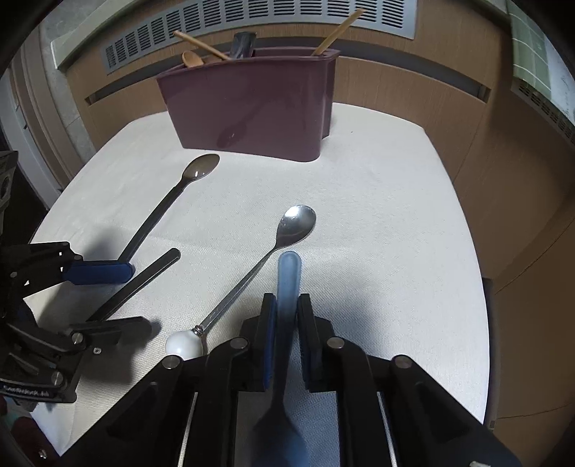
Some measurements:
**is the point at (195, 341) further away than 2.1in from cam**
Yep.

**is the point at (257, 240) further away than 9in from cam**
Nope.

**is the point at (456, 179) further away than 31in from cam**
Nope.

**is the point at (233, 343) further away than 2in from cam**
Yep.

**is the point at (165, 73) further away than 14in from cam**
Nope.

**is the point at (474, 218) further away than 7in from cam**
Yep.

